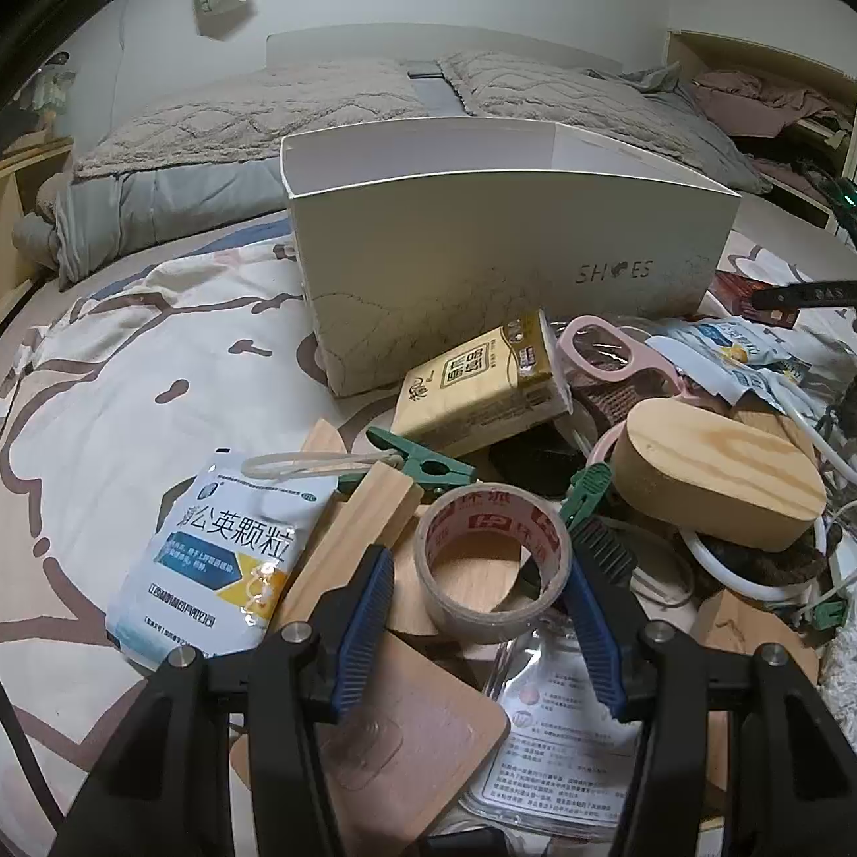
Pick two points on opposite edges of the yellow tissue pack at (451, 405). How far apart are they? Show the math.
Physical size: about 7.0 cm
Endpoints: (395, 433), (555, 356)
Size in pixels = sqrt((555 - 395)^2 + (433 - 356)^2) = 178 px
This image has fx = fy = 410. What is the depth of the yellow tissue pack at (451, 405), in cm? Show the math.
Distance = focal length * physical size / size in pixels = 410 * 7.0 / 178 = 16.1 cm
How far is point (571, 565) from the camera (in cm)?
10.6
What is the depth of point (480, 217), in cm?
16.2
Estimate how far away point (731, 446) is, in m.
0.128
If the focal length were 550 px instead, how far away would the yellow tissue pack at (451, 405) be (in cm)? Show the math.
Distance = focal length * physical size / size in pixels = 550 * 7.0 / 178 = 21.6 cm
